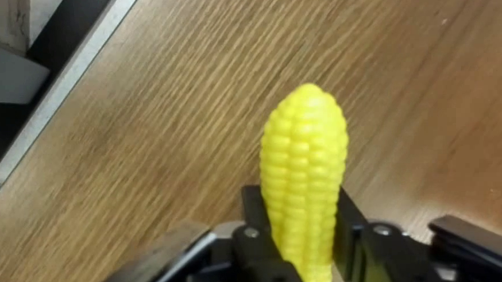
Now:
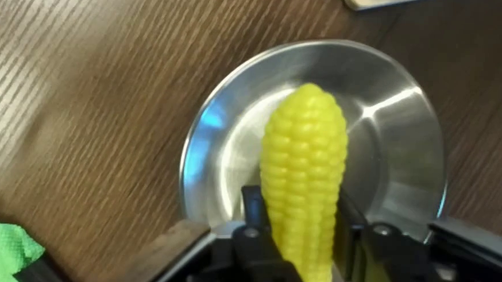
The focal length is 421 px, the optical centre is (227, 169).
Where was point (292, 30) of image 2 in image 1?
hidden
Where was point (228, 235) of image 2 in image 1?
on the gripper
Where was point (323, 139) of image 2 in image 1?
moved
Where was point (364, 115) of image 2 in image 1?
out of view
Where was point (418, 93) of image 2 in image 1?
out of view
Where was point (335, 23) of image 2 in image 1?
out of view
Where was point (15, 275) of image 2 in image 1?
out of view
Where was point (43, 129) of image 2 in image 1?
out of view
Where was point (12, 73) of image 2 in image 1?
out of view
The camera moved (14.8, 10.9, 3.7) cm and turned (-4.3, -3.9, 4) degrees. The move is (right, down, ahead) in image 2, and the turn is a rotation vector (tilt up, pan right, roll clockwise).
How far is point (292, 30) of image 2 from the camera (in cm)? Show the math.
Match in image 1: hidden, so can't triangulate
Estimated depth ~ 22.3 cm
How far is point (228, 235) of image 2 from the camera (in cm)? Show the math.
Match in image 1: it moves with the camera, so can't triangulate
Estimated depth ~ 12.8 cm
